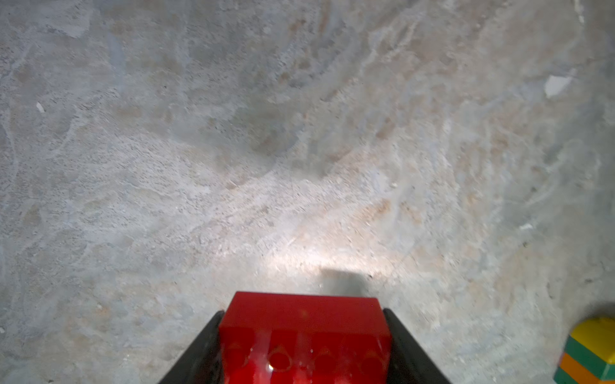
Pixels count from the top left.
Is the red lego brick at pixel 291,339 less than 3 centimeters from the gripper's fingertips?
yes
